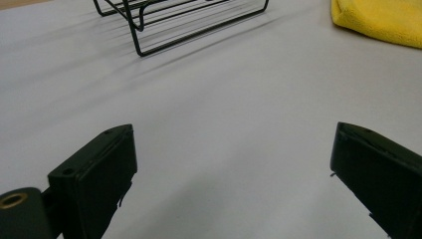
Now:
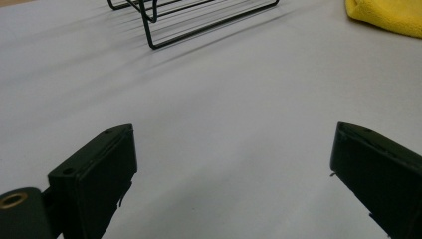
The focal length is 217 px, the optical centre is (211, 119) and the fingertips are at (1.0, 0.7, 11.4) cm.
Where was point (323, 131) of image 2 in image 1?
[317, 133]
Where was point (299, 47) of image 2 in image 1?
[285, 53]
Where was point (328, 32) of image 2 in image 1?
[313, 39]
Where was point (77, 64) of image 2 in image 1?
[65, 71]
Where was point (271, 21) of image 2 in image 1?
[259, 27]
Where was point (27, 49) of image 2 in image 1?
[13, 56]
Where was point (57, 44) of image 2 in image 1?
[44, 51]
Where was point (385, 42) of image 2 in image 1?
[368, 48]
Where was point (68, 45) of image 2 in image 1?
[55, 52]
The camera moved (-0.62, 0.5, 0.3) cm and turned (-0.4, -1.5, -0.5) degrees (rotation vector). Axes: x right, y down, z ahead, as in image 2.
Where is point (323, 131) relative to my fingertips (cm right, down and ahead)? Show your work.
Same point in image 1: (317, 133)
Lens distortion: small
With the camera's turn undone = (317, 133) rotated by (0.4, 1.5, 0.5) degrees = (324, 133)
Shift in y = 133 - 131 = 2 px, too small to triangulate
Estimated depth ≈ 16.9 cm
Right of the camera = (x - centre x) · depth / focal length = (323 - 211) · 16.9 / 217 = 8.7 cm
Down from the camera = (y - centre y) · depth / focal length = (131 - 119) · 16.9 / 217 = 0.9 cm
Offset = (right, down, depth) - fingertips = (8.7, 0.9, 16.9) - (1.0, 0.7, 11.4) = (7.7, 0.2, 5.5) cm
Would closing now pinch that exact spot? no
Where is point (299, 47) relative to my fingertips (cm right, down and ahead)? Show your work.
Same point in image 1: (285, 53)
Lens distortion: small
With the camera's turn undone = (285, 53) rotated by (0.4, 1.5, 0.5) degrees = (292, 51)
Shift in x = 292 - 299 = -7 px, too small to triangulate
Estimated depth ≈ 24.1 cm
Right of the camera = (x - centre x) · depth / focal length = (299 - 211) · 24.1 / 217 = 9.8 cm
Down from the camera = (y - centre y) · depth / focal length = (47 - 119) · 24.1 / 217 = -8.0 cm
Offset = (right, down, depth) - fingertips = (9.8, -8.0, 24.1) - (1.0, 0.7, 11.4) = (8.8, -8.7, 12.7) cm
Would closing now pinch that exact spot? no
